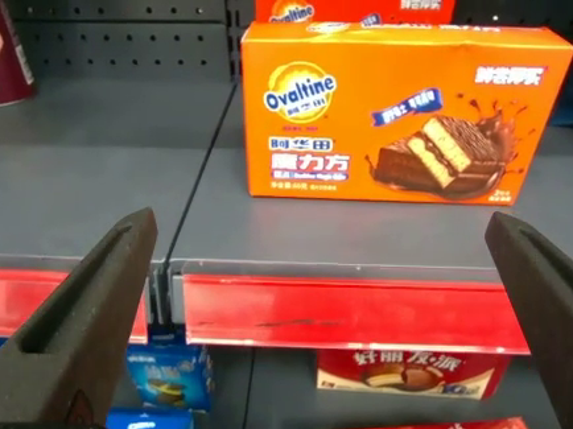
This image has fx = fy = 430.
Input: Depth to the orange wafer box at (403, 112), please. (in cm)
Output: 25.8 cm
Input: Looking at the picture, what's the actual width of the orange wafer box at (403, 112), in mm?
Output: 108 mm
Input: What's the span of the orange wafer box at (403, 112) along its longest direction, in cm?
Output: 18.1 cm
